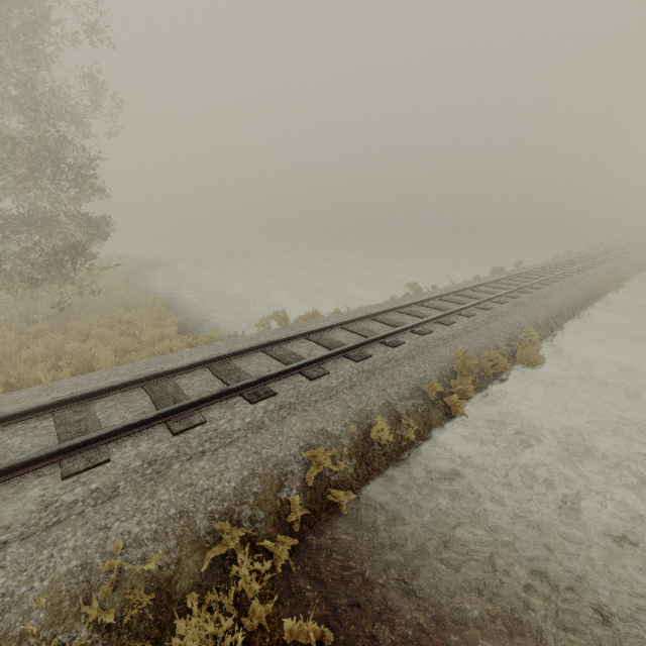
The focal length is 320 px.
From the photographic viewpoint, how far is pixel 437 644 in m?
3.27

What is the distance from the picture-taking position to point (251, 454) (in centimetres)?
497

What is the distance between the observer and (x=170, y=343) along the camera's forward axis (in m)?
9.41

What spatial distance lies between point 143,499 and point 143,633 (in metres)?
1.36

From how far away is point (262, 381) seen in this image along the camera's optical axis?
6.61 metres

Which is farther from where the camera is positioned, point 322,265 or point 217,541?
point 322,265

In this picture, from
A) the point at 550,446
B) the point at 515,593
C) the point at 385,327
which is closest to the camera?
the point at 515,593

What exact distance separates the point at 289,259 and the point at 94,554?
2929 cm

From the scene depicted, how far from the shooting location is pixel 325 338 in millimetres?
9055

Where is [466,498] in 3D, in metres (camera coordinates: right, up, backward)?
(2.25, -2.74, -5.06)

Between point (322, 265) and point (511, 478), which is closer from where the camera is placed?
point (511, 478)

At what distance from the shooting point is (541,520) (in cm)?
473

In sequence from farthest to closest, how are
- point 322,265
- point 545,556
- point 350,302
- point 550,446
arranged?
point 322,265, point 350,302, point 550,446, point 545,556

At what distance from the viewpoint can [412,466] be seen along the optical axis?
5664mm

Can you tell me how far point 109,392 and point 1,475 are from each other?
210 cm

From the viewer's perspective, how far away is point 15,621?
2984 millimetres

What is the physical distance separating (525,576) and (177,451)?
4.90 m

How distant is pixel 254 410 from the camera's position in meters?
5.84

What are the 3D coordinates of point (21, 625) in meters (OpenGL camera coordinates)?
(-2.77, -2.78, -2.97)

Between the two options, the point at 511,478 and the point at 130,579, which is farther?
the point at 511,478

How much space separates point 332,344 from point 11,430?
6.41 metres

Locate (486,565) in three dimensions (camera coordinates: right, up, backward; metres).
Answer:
(2.05, -3.05, -4.05)

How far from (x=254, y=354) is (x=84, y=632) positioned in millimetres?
5512
